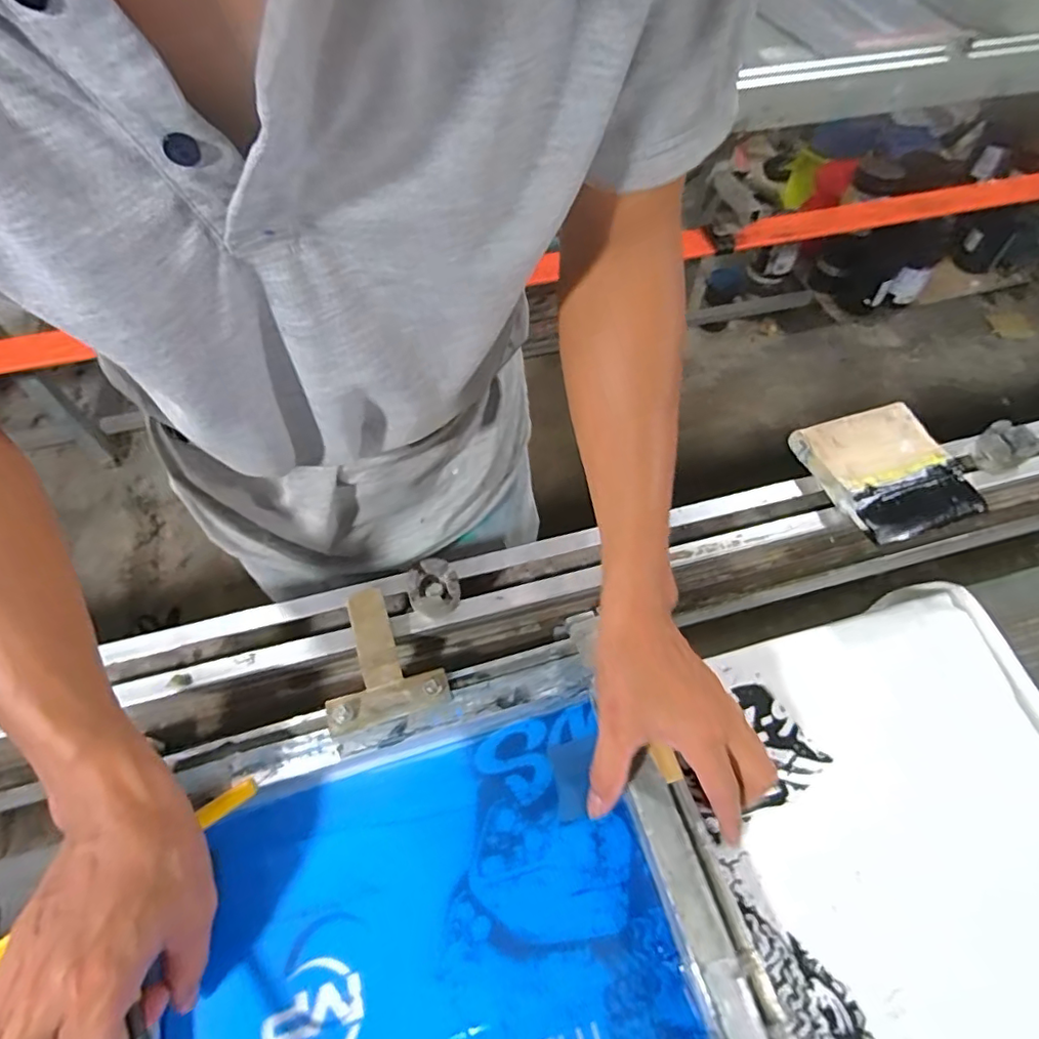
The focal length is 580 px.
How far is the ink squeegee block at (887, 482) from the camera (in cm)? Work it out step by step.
Opposite edges: (788, 439), (985, 510)
Physical span ~ 17.8 cm
Apparent span = sqrt((985 - 788)**2 + (510 - 439)**2) = 209 px
Distance from the camera = focal length * physical span / apparent span = 580 * 17.8 / 209 = 49.4 cm
